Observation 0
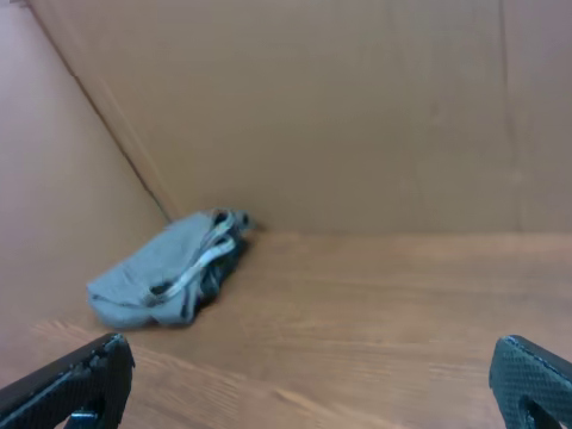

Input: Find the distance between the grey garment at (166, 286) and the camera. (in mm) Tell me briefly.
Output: I'd say 701 millimeters.
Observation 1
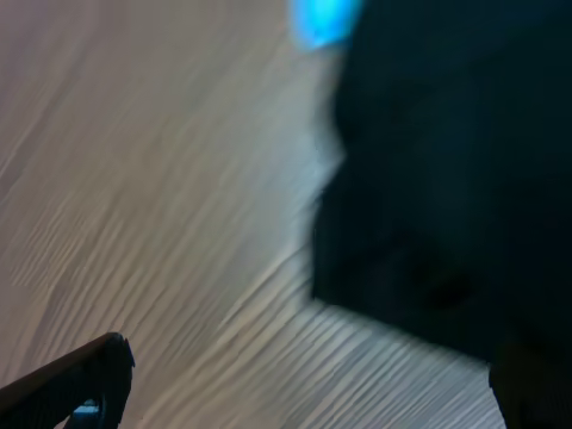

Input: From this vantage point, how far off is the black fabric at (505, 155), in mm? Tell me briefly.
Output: That's 163 millimeters.
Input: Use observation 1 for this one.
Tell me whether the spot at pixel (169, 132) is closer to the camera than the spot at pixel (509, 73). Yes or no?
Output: no
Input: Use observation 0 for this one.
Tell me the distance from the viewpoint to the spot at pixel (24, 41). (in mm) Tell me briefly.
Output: About 892 millimeters from the camera.
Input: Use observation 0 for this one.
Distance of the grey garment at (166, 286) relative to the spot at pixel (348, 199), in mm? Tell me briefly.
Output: ~371 millimeters
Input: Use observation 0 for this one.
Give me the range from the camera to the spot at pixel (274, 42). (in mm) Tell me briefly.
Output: 648 millimeters, roughly.
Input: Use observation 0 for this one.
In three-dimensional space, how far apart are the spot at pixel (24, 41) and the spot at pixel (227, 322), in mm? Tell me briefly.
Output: I'd say 784 millimeters.
